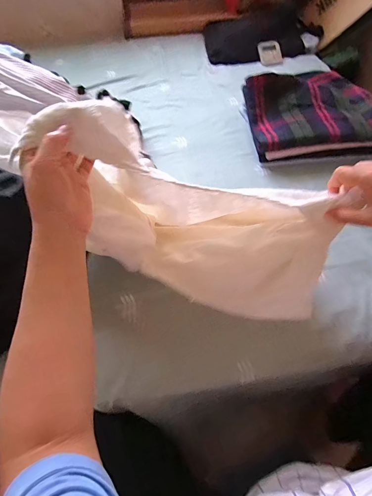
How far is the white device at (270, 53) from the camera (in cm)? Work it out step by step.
Edges: (267, 41), (272, 65)
Actual span ≈ 9.1 cm
Span in pixels = √((272 - 267)² + (65 - 41)²) = 25 px
Focal length ≈ 280 px
Distance = focal length · actual span / span in pixels = 280 · 9.1 / 25 = 101.9 cm
